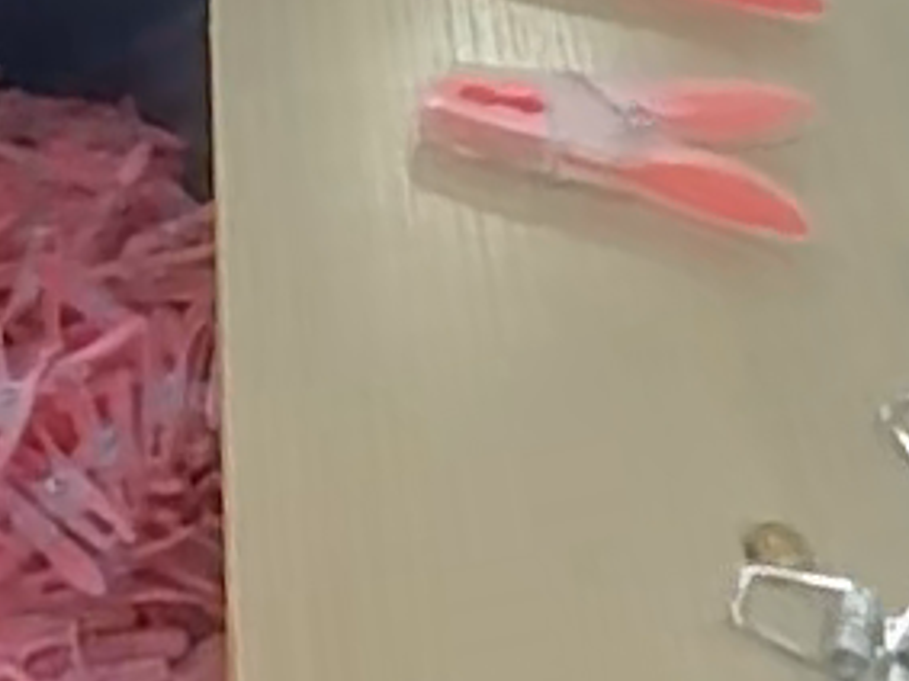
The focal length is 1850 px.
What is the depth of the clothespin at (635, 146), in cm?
37.4
